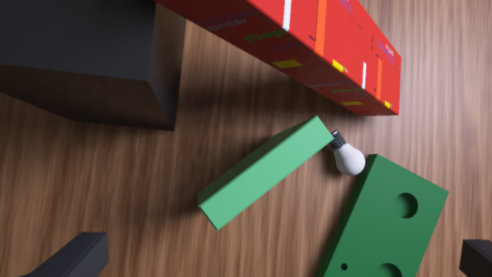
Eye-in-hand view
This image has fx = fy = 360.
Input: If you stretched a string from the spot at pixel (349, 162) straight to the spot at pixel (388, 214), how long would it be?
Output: 49 millimeters
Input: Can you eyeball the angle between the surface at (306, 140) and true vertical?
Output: 90°
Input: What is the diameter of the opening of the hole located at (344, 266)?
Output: 5 millimeters
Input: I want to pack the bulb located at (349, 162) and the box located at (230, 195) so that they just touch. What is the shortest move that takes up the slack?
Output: 28 millimeters
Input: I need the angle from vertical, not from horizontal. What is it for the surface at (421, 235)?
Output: 90°
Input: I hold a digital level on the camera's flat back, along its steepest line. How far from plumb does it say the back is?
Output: 81°
